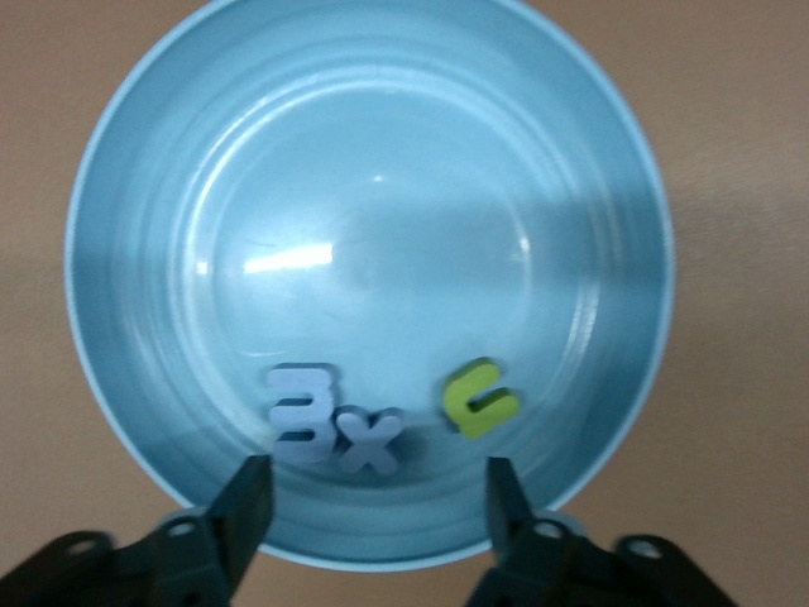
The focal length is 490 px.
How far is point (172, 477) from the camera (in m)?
0.171
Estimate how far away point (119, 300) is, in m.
0.171
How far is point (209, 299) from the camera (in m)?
0.182
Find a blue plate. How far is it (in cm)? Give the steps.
Position in the image: (367, 152)
Opposite edges: (66, 286), (673, 286)
Apparent size = 673 - 66 = 607 px
True size ~ 19.7 cm
Distance = focal length * true size / apparent size = 490 * 19.7 / 607 = 15.9 cm
